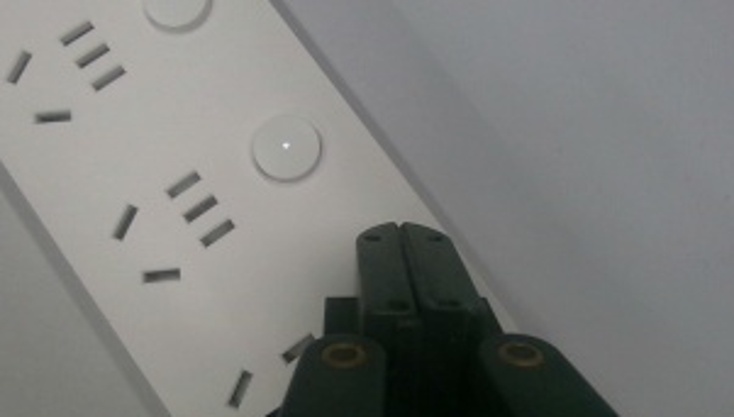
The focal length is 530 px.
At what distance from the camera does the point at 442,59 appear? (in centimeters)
15.2
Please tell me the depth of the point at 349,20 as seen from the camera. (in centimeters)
15.2
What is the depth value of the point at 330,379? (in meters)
0.064
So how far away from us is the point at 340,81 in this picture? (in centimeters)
14.9
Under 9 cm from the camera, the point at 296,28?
no
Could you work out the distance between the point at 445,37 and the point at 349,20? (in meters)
0.027
